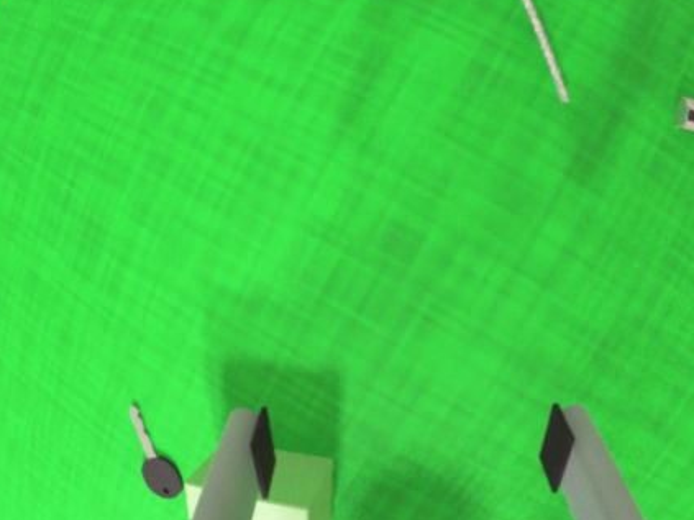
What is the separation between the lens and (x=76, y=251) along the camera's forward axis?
0.240m

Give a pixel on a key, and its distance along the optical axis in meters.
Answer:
(156,466), 0.237 meters

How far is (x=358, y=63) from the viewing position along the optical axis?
0.201m

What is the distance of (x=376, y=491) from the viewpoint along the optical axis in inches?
8.46

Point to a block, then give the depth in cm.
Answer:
(286,512), 17.5 cm

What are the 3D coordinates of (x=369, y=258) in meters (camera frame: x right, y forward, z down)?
(0.010, 0.206, -0.001)

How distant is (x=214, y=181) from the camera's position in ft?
0.717

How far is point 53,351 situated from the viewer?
25.0 cm

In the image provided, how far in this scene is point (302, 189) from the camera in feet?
0.690

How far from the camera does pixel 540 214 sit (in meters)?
0.190

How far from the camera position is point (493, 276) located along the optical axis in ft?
0.644

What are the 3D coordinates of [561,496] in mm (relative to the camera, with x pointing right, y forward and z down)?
(104, 196, 114)
